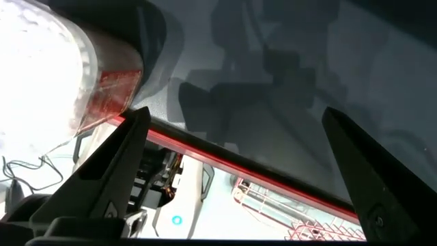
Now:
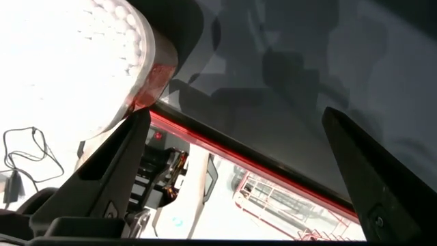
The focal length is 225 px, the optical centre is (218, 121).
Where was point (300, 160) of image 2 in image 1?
[268, 152]
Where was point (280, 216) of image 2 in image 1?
[281, 209]
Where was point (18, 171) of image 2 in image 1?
[17, 180]
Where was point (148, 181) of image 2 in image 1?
[144, 182]
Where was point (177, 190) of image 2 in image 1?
[175, 189]
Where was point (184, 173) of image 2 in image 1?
[180, 172]
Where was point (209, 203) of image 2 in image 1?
[208, 200]
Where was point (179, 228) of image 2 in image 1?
[179, 227]
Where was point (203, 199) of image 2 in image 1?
[202, 197]
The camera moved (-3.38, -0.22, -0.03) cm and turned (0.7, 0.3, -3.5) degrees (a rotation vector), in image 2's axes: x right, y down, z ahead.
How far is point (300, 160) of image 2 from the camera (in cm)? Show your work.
Match in image 1: (268, 152)
Lens distortion: small
Corrected for the turn = (268, 152) rotated by (-0.7, -0.3, 3.5) degrees = (265, 158)
Parallax in x = 265 − 300 = -35 px
Pixels from centre = 265 − 218 = 47 px
Depth = (focal length × move right − pixels from centre × move ahead) / parallax = (225 × (-3.38) − 47 × (-0.03)) / (-35) = (-760.5 − (-1.41)) / (-35) = -759.09 / (-35) = 21.7 cm
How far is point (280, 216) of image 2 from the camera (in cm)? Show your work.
Match in image 1: (281, 209)
Lens distortion: small
Corrected for the turn = (281, 209) rotated by (-0.7, -0.3, 3.5) degrees = (274, 216)
Parallax in x = 274 − 280 = -6 px, too small to triangulate
Depth ≈ 119.0 cm
